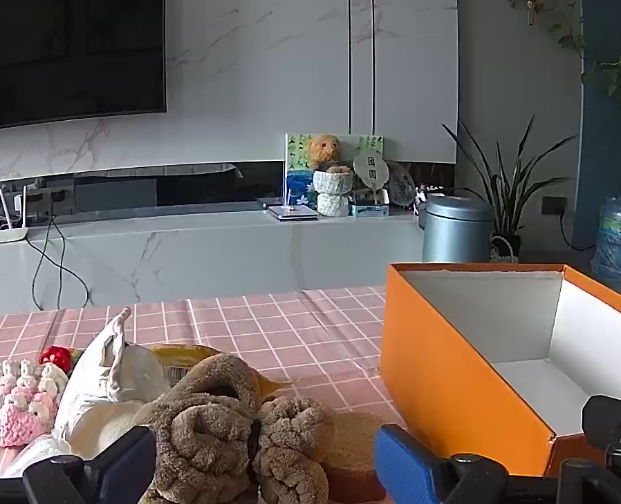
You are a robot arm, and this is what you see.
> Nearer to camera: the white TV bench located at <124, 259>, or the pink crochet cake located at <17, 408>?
The pink crochet cake.
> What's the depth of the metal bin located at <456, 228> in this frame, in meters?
Roughly 1.66 m.
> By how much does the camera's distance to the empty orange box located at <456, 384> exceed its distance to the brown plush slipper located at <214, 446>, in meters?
Roughly 0.05 m.
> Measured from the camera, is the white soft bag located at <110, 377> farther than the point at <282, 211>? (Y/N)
N.
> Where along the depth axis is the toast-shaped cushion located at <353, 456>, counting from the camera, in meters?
Roughly 0.33 m.
